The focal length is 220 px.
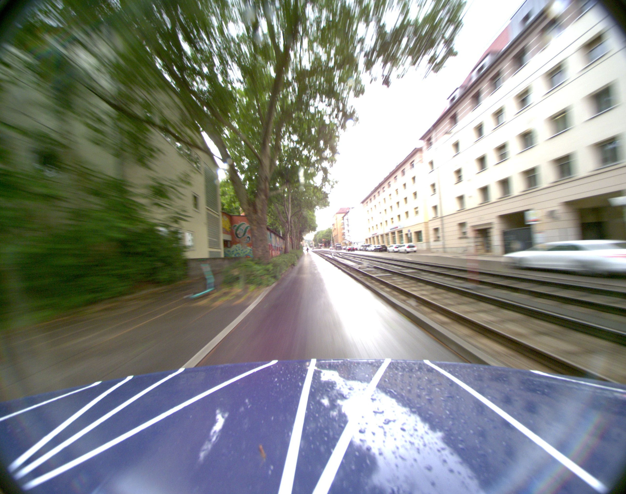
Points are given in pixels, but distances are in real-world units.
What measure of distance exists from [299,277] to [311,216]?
53.7 metres

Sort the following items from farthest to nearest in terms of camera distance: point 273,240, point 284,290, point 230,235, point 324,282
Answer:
point 273,240 > point 230,235 > point 324,282 > point 284,290

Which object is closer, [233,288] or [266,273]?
[233,288]

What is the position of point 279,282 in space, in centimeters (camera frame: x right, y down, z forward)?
(-164, 156, 1048)

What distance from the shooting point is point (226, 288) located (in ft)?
27.0

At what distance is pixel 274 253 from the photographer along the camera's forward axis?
3924 cm

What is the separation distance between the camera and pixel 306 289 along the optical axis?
894cm

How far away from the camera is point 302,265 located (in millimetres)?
20376

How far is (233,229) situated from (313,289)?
18762 mm

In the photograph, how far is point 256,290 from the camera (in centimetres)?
812

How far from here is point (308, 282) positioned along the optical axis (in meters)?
10.8

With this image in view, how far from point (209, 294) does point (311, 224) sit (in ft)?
175

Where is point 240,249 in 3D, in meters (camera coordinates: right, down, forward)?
(-8.35, -0.01, 24.93)

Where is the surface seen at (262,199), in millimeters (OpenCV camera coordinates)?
(-2409, -2367, 10331)

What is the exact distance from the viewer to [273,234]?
39782 mm

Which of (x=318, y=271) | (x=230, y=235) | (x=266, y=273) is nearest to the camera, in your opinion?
(x=266, y=273)

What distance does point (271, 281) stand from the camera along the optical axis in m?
9.13

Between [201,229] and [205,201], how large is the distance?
8.45 feet

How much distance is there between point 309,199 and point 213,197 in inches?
724

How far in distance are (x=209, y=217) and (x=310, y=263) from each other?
10.3m

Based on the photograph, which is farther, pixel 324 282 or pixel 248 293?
pixel 324 282

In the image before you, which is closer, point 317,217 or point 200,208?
point 200,208

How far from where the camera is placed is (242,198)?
10326 millimetres
